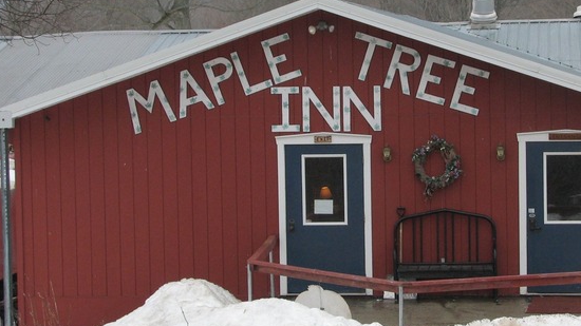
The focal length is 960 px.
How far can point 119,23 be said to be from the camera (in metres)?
37.0

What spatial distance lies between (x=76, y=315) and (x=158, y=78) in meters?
3.37

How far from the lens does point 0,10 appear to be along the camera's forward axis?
47.3 ft

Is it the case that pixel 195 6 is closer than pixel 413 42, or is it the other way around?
pixel 413 42

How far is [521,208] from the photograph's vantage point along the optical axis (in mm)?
12374

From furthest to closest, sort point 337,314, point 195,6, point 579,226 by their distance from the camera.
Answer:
1. point 195,6
2. point 579,226
3. point 337,314

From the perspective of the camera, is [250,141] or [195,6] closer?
[250,141]

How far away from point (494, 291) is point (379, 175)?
2119 millimetres

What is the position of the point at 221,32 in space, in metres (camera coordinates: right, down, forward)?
(-0.87, -1.65, 12.18)

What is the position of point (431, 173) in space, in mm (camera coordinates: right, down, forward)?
(1846, 138, 12476)

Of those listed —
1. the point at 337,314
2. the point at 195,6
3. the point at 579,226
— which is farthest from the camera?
the point at 195,6

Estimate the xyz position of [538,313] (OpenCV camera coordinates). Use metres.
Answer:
(2.93, 1.79, 11.20)

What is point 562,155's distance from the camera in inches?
483

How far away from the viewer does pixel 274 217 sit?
1274 cm

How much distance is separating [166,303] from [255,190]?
2490 mm

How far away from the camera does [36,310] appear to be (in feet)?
42.7

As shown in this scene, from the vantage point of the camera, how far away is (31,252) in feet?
42.7

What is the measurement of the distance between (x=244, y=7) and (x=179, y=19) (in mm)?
3626

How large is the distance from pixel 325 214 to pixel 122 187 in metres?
2.75

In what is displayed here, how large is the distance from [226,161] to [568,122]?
4499mm

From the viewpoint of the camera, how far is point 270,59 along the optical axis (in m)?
12.6

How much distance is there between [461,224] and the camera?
41.0 ft
